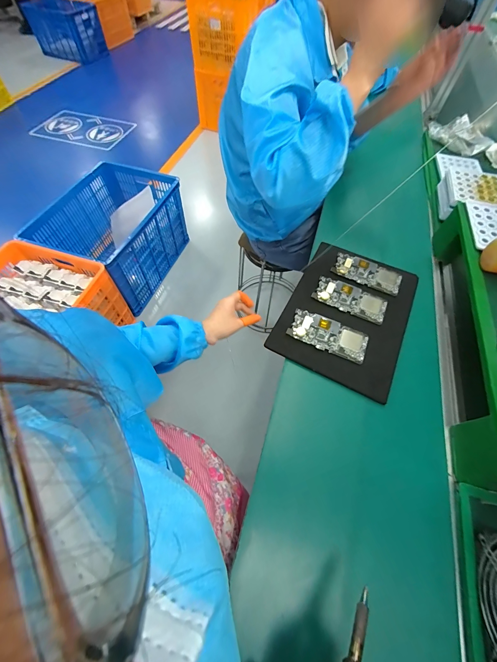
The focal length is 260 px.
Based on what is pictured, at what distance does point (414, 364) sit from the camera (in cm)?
51.8

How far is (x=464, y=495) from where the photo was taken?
1.314ft

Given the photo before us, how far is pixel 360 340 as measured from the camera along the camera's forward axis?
0.535 m

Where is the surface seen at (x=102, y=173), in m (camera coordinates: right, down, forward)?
(-0.800, -0.859, 1.445)

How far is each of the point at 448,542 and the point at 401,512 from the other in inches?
2.51

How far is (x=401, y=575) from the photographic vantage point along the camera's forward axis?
39.0 centimetres

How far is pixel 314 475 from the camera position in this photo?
0.447 meters

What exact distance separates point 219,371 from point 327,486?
0.825 meters

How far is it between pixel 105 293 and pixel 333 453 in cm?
105.6

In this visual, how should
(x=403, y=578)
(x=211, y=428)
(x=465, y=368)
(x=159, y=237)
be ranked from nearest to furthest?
(x=403, y=578)
(x=465, y=368)
(x=211, y=428)
(x=159, y=237)

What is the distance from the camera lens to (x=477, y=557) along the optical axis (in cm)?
35.5

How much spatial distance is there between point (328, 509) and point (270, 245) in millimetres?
739

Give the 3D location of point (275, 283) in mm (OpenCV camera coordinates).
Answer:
(155, -269, 1502)

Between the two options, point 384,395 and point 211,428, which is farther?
point 211,428

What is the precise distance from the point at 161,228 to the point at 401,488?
144.6 cm

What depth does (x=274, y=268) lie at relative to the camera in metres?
1.033

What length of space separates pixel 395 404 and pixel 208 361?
889mm

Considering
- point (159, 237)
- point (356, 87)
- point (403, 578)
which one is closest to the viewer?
point (403, 578)

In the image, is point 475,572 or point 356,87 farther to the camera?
point 356,87

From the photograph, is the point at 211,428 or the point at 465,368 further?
the point at 211,428

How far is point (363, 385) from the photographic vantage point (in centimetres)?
49.4

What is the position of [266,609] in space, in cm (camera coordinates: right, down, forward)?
(2.4, 36.7, 34.9)

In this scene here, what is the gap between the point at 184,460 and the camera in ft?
1.559
